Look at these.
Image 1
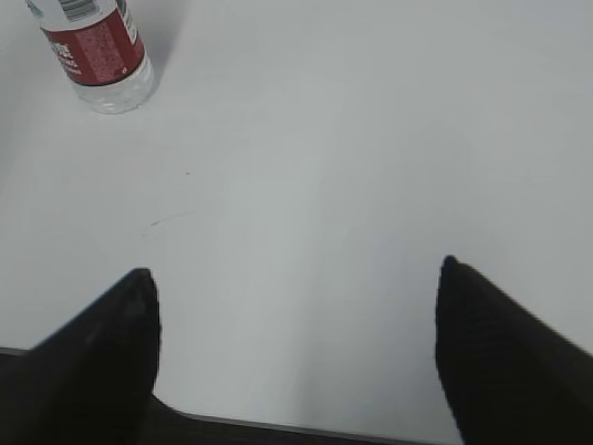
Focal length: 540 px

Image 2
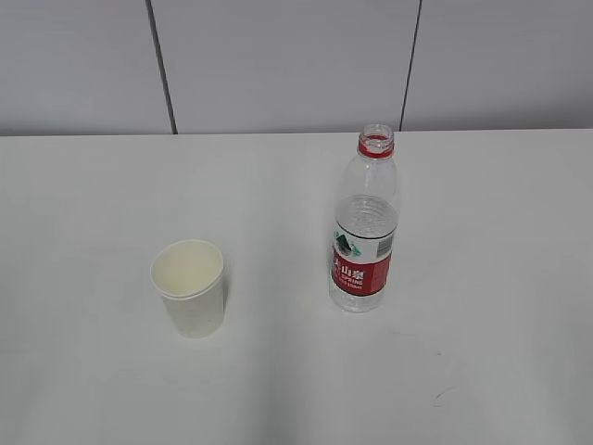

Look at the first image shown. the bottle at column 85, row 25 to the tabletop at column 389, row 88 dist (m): 0.229
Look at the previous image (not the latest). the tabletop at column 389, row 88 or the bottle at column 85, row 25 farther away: tabletop
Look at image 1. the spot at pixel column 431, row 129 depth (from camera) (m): 0.407
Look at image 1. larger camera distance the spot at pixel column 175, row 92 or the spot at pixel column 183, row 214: spot at pixel column 175, row 92
